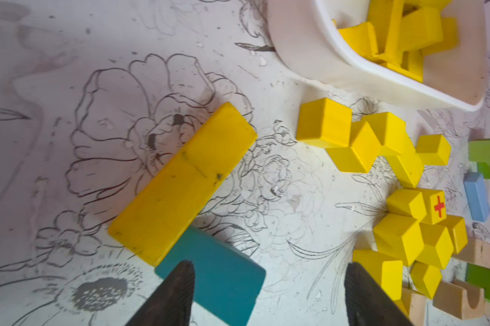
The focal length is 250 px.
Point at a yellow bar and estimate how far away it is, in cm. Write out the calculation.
Pixel: (182, 179)
Edge pixels: (164, 165), (209, 200)
Span in pixels = √((209 − 164)² + (200 − 165)²) = 57 px
Physical span ≈ 3.1 cm
Distance from the camera = focal length × physical span / span in pixels = 250 × 3.1 / 57 = 13.6 cm
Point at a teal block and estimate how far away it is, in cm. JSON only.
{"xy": [212, 282], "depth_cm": 13.4}
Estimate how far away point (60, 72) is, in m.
0.124
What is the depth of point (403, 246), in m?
0.217
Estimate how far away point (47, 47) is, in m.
0.122
